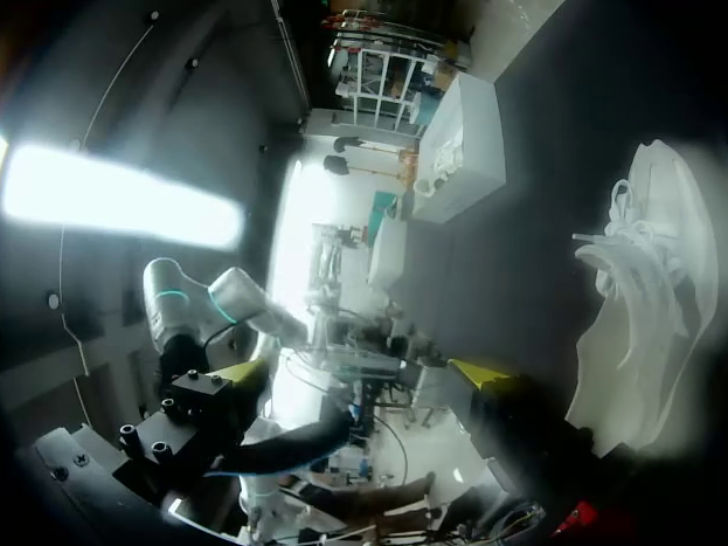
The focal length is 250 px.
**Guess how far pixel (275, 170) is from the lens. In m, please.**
About 4.679 m.

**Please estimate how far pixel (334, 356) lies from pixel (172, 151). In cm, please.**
About 296.6 cm.

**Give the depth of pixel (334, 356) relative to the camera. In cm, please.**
About 219.2 cm.

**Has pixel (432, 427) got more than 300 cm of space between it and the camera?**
No.

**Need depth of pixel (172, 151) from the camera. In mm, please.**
About 1981 mm.

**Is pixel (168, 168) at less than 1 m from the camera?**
No.

